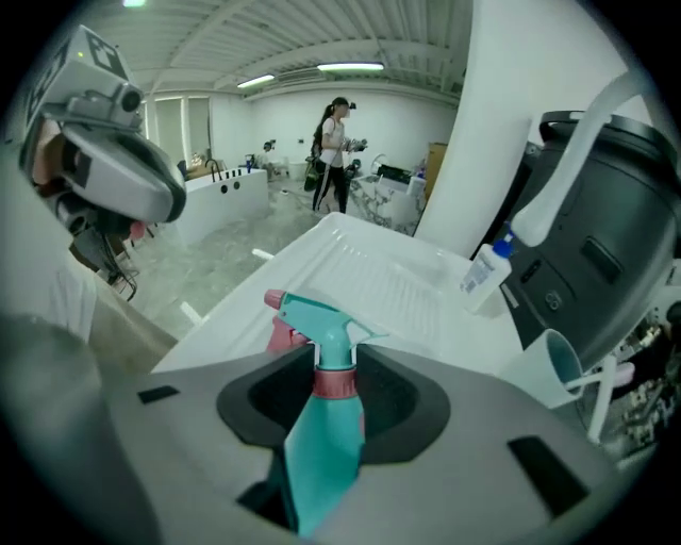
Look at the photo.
<question>Depth reading at the spot at x=467, y=167 (cm)?</question>
<answer>It's 42.3 centimetres away.</answer>
<question>Please determine whether the sink at x=371, y=265 is closer to the camera than the spot at x=287, y=130. Write 1 for yes and 0 for no.</question>
<answer>1</answer>
<question>How far is the spot at x=305, y=242 from me, looking through this camera (cm)?</question>
<answer>It's about 34.1 centimetres away.</answer>
